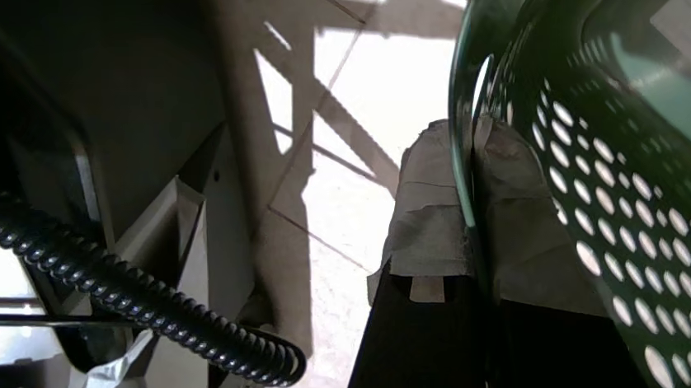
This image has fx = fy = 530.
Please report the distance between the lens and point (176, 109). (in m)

Its depth is about 0.404 m.

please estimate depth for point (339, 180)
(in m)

0.509 m or so.

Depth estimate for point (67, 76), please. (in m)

About 0.292 m from the camera.

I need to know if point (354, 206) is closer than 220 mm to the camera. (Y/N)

N

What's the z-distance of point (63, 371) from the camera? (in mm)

320 mm or so.

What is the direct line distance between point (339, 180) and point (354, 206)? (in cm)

Best guess: 2.9 cm.

